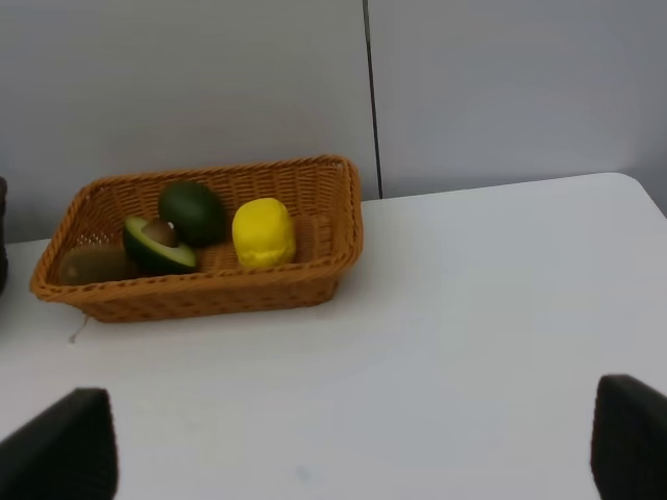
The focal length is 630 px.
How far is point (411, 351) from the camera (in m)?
0.524
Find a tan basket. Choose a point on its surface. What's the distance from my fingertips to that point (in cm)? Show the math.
Where the fingertips would meet: pixel (356, 416), depth: about 12.0 cm
Tan basket: pixel (210, 293), depth: about 54.8 cm
Ahead = object depth - fingertip depth = 54.8 - 12.0 = 42.8 cm
Right of the fingertips: about -11.1 cm
Down from the fingertips: about 0.3 cm
Straight-line distance = sqrt(ahead^2 + right^2 + down^2) = sqrt(42.8^2 + (-11.1)^2 + 0.3^2) = 44.2 cm
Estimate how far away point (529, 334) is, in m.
0.524
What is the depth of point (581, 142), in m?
0.688
